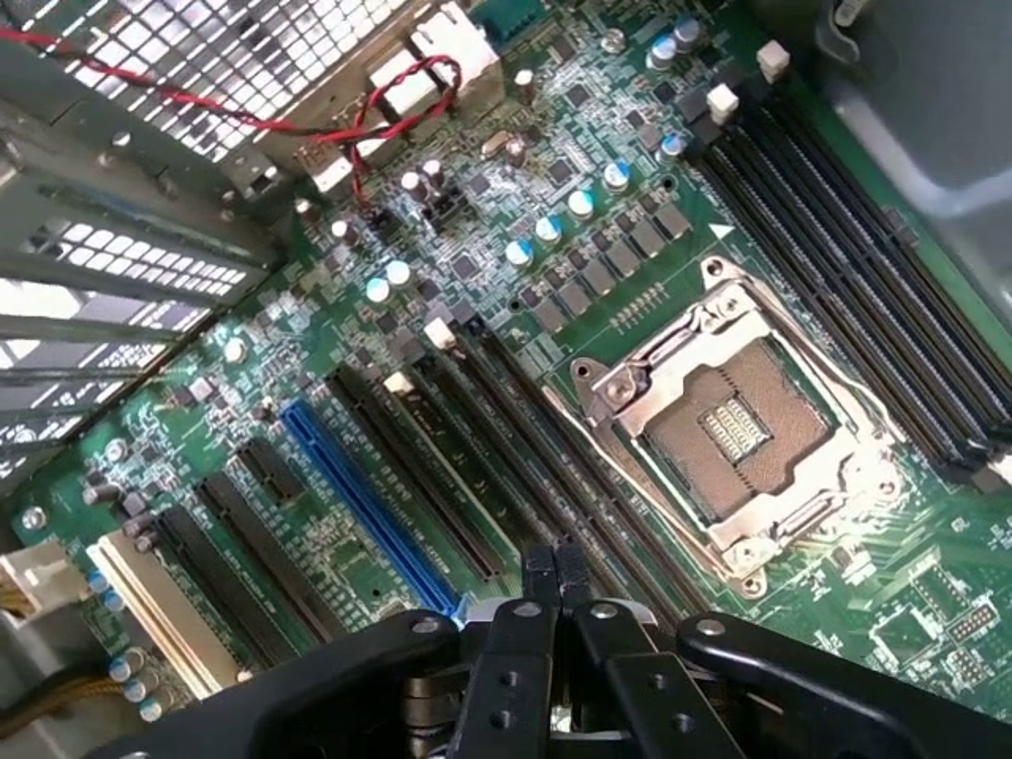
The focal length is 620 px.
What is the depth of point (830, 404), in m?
0.204
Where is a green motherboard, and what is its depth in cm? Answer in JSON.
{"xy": [897, 585], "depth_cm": 20.8}
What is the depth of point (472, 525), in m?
0.217
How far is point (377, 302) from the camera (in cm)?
21.9
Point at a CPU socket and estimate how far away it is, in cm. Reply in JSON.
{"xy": [739, 430], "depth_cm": 21.0}
